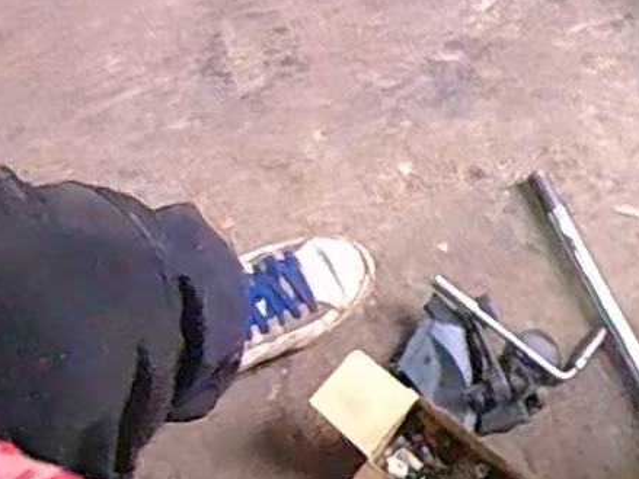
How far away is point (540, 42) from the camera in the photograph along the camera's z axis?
94.3cm

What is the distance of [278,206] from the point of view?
90.9cm

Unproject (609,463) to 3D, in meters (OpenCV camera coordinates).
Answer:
(0.264, 0.205, 0.786)

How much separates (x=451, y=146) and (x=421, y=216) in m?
0.09

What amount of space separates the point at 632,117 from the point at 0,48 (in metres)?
0.69

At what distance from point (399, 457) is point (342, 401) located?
0.292 feet

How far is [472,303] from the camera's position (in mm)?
829

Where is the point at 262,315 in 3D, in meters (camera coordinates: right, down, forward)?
(-0.049, 0.066, 0.771)

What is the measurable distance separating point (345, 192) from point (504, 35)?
25.4cm

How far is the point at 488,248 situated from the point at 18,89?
1.762ft

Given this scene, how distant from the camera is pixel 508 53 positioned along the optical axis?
942mm

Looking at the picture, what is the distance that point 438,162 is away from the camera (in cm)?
90.9

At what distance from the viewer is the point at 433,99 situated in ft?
3.07

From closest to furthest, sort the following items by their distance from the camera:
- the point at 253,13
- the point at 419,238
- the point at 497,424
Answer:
the point at 497,424 → the point at 419,238 → the point at 253,13

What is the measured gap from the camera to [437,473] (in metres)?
0.79

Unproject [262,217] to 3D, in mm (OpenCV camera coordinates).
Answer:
(-58, -23, 903)

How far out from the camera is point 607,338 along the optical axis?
82.3 cm

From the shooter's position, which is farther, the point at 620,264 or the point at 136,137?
the point at 136,137

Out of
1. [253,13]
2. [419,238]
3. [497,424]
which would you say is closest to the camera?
[497,424]

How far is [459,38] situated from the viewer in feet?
3.14

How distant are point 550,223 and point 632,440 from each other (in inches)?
8.68

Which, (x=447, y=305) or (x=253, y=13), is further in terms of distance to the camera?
(x=253, y=13)

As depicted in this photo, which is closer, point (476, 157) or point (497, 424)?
point (497, 424)
